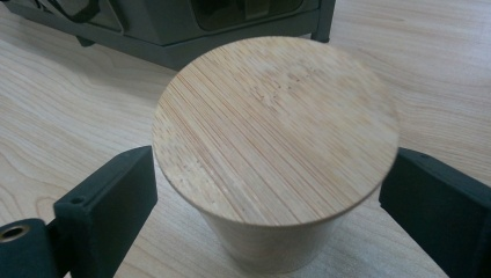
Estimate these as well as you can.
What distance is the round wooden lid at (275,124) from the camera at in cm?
~6.8 cm
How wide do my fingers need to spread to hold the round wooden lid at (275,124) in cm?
~6.4 cm
